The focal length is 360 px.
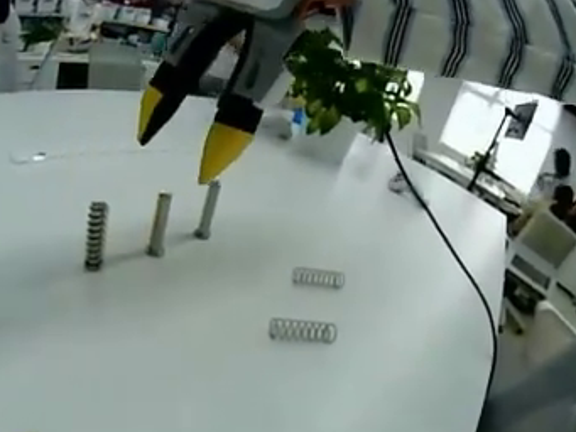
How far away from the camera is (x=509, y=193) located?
10.035 ft

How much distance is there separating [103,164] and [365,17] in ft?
1.249

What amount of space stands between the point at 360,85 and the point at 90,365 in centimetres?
77.8

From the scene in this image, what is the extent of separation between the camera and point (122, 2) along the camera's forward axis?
4.709 meters

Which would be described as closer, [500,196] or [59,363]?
[59,363]

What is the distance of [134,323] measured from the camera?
21.6 cm

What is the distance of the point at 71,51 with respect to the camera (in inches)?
105.11

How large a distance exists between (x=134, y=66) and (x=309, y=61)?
74.84 inches

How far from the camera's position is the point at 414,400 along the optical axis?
237 mm

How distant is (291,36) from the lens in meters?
0.212

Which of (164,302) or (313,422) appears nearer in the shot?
(313,422)

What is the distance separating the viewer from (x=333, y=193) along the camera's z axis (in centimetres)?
65.6

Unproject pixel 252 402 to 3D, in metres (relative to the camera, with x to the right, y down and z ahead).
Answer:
(-0.020, 0.111, 0.192)

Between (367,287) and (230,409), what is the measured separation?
0.229m

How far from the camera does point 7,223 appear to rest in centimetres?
25.9

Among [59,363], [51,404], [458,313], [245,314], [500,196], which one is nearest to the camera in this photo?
[51,404]

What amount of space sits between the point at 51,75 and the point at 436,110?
203.92 inches

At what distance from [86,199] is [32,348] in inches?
8.40

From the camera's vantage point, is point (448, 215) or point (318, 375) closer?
point (318, 375)

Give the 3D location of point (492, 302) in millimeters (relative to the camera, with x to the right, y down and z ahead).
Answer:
(324, 120, 484)

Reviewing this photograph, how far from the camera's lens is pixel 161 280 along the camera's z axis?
26.7 cm

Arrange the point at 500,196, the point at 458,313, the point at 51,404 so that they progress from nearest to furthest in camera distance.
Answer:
the point at 51,404 → the point at 458,313 → the point at 500,196

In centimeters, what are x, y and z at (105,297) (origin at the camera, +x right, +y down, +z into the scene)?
(-13.0, 5.5, 22.7)
